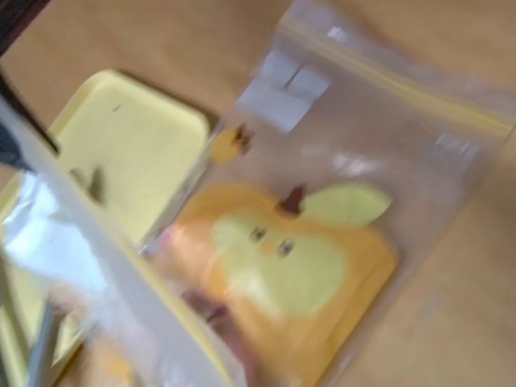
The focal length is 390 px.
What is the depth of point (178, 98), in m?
0.38
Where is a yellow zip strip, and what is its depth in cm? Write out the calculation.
Location: (464, 113)
Edges: (300, 42), (510, 133)
Size in the image = sqrt((510 - 300)^2 + (133 - 42)^2) = 229 px
True size: about 15.5 cm
Depth = focal length * true size / size in the image = 390 * 15.5 / 229 = 26.4 cm
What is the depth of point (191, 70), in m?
0.38
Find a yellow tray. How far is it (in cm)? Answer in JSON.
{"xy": [134, 137], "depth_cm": 38.3}
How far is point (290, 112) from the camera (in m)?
0.28
